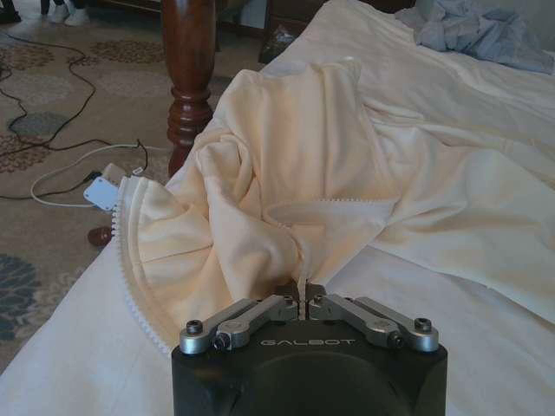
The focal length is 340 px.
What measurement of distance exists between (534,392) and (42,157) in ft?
5.265

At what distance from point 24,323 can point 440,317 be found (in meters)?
0.952

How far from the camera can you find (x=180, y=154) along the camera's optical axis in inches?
29.46

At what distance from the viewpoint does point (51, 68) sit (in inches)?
80.14

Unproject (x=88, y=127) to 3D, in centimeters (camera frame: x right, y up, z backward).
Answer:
(-88.3, 39.2, -155.4)

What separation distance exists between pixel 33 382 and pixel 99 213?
107.2 centimetres

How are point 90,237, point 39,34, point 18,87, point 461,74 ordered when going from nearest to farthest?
1. point 461,74
2. point 90,237
3. point 18,87
4. point 39,34

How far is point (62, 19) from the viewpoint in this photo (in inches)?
111.06

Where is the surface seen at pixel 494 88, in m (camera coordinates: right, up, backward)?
(0.444, 0.260, -0.711)

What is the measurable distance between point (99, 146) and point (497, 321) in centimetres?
155.8

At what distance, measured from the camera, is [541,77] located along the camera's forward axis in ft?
2.825

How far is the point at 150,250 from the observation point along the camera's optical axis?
0.238 m

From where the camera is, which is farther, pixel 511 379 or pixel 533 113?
pixel 533 113

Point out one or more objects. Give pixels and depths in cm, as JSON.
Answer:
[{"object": "white zipper", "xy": [129, 298], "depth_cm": 21.1}]

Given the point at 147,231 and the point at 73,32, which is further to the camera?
the point at 73,32

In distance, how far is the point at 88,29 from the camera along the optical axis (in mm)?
2760

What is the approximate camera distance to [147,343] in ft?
0.648

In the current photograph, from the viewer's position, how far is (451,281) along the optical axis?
0.271m
